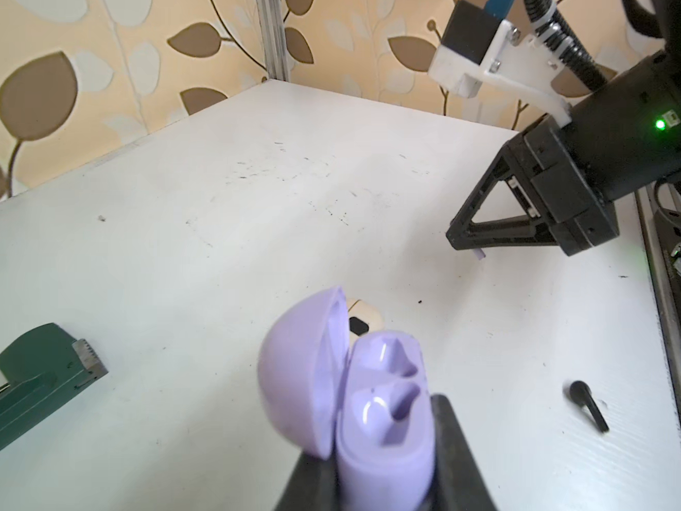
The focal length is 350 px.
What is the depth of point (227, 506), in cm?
19.8
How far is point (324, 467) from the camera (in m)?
0.07
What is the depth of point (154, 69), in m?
0.55
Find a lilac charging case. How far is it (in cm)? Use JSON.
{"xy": [379, 397], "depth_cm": 7.6}
